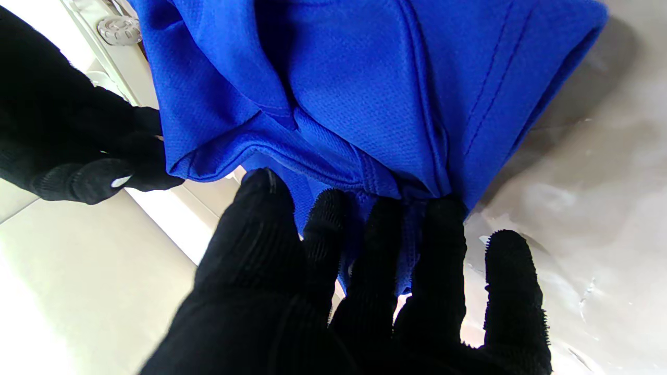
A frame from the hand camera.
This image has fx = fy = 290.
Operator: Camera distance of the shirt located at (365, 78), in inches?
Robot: Estimated at 3.8 inches.
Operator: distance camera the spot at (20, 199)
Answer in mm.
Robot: Its depth is about 489 millimetres.
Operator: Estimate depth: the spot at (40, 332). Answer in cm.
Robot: Depth: 40.3 centimetres.
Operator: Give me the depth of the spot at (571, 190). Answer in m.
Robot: Around 0.100 metres.
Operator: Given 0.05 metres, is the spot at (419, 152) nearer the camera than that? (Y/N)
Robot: N.
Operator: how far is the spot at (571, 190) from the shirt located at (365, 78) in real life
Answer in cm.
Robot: Just about 8.3 centimetres.
